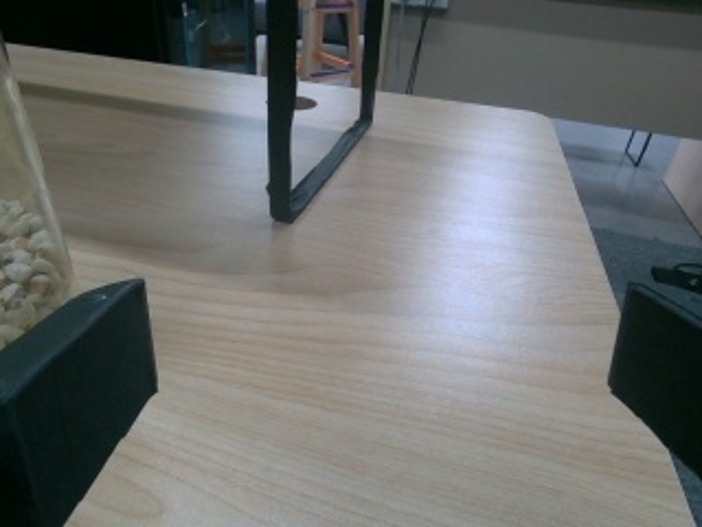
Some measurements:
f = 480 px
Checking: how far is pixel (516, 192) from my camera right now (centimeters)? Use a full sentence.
The camera is separated from pixel (516, 192) by 33.3 centimeters.

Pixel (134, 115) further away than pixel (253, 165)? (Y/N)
Y

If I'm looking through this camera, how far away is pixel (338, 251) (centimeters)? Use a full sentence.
The camera sees pixel (338, 251) at a depth of 25.3 centimeters.

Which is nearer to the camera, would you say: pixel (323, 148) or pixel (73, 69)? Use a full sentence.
Between pixel (323, 148) and pixel (73, 69), the one that comes first in depth is pixel (323, 148).

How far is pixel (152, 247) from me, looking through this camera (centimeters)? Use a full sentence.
From the viewpoint of this photo, pixel (152, 247) is 24.3 centimeters away.

